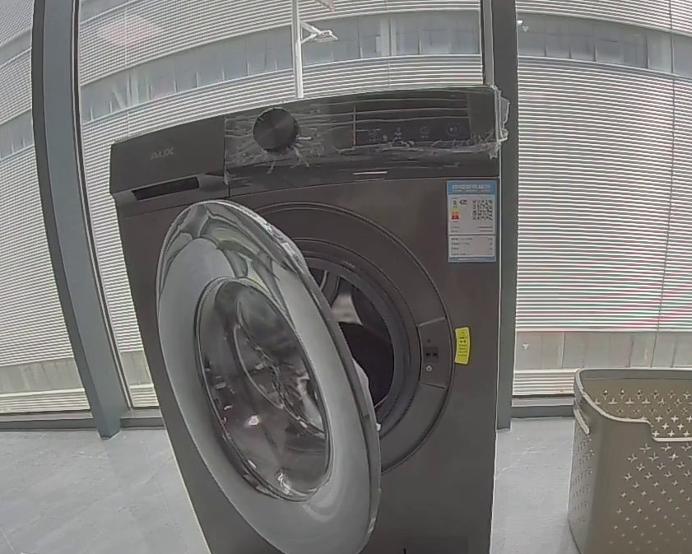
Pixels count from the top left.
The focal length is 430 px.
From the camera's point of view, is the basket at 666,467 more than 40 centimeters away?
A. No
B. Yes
B
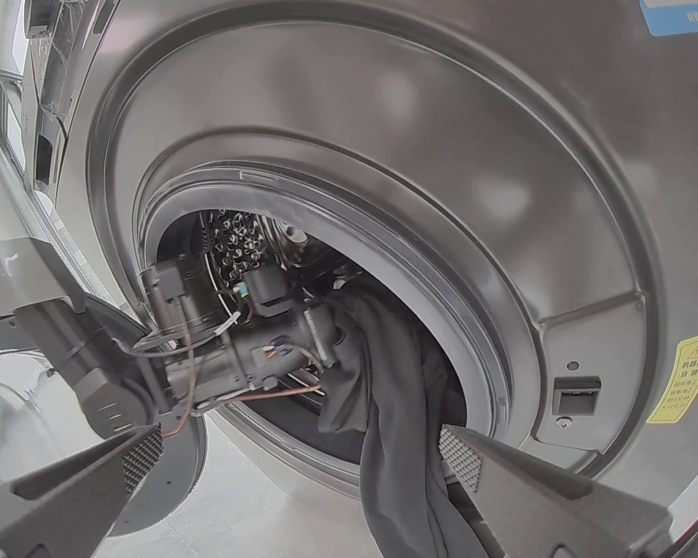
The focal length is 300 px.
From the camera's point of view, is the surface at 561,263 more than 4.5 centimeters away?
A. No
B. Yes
B
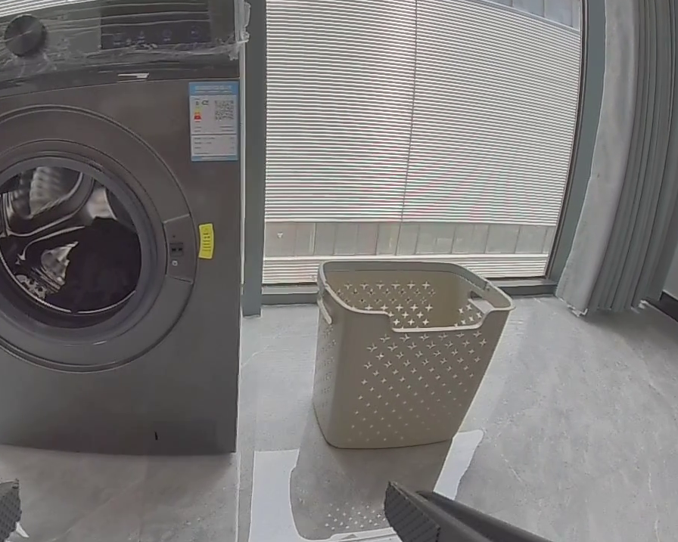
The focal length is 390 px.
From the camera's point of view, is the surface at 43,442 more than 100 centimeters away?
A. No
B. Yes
A
